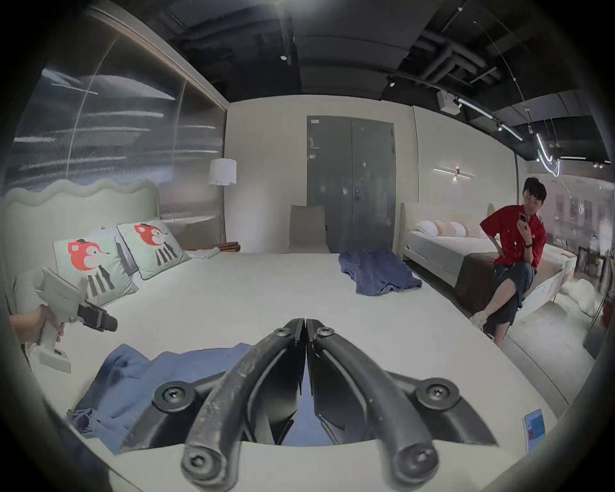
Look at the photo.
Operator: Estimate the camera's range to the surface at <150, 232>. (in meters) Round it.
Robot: I'd say 0.86 m.
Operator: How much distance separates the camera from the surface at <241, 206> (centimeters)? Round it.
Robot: Approximately 270 cm.
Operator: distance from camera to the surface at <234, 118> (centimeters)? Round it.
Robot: Somewhere near 243 cm.
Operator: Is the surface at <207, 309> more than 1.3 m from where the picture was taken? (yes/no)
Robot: No
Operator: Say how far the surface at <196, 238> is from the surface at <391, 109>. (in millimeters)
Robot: About 3631 mm, straight-line.
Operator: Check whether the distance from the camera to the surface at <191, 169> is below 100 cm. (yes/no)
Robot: No
